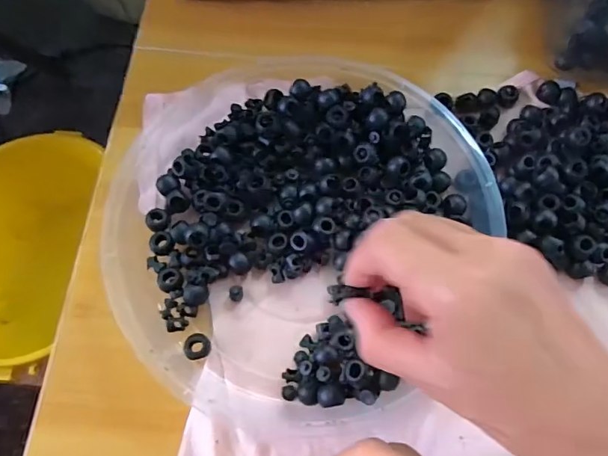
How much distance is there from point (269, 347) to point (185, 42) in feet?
0.851

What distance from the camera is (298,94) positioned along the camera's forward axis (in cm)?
32.7

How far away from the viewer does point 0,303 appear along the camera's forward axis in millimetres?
535

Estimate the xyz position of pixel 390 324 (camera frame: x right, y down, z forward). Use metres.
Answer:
(0.038, 0.042, 0.206)

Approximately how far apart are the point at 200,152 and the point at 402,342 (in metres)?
0.197

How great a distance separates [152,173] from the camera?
0.333 m

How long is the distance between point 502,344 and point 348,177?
17.5cm

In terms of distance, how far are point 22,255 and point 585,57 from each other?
588 millimetres

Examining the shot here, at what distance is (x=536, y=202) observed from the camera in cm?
30.0

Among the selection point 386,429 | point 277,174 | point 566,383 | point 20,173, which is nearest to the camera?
point 566,383

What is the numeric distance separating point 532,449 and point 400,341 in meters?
0.063

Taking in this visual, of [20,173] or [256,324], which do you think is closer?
[256,324]

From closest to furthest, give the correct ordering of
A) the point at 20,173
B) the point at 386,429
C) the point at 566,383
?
the point at 566,383, the point at 386,429, the point at 20,173

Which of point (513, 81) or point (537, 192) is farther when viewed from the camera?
point (513, 81)

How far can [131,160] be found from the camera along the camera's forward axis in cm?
30.0

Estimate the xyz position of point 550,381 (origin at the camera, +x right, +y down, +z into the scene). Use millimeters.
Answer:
(89, 56, 166)

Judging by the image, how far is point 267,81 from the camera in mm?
353

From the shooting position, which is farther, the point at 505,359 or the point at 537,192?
the point at 537,192

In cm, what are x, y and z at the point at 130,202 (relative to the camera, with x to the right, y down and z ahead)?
(-10.7, -1.6, 29.8)

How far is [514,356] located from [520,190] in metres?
0.167

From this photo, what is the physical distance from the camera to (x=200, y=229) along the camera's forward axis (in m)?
0.297

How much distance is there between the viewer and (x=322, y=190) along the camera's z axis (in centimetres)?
30.9

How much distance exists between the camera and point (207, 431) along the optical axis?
0.904 ft
